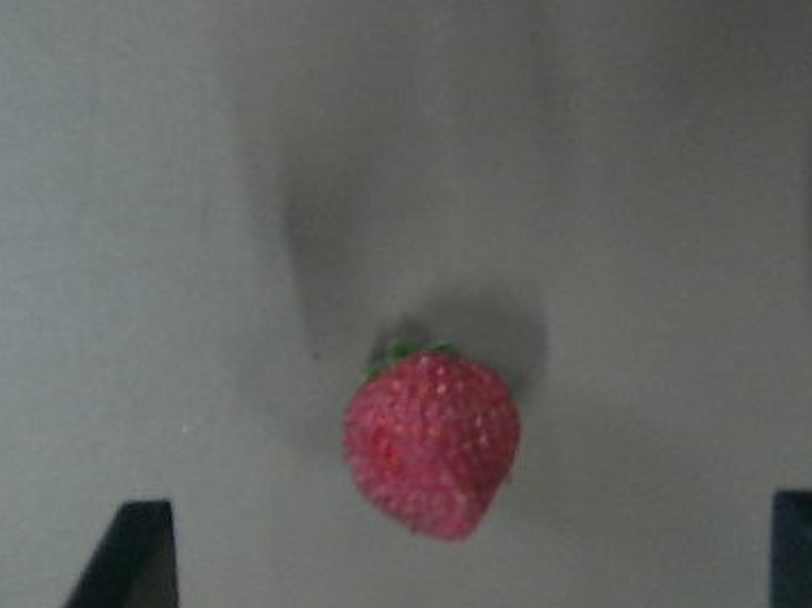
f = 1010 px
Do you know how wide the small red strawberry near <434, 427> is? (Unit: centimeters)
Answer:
2.9
